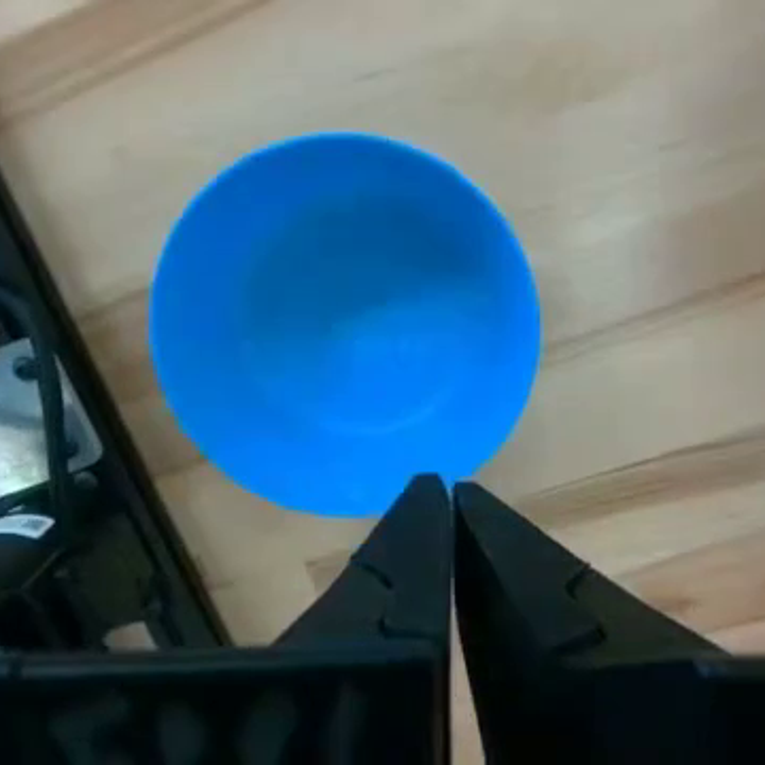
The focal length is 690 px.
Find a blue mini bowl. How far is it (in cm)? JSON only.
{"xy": [343, 319], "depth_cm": 24.8}
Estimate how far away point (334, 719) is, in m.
0.04
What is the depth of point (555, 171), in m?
0.23
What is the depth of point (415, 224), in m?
0.23
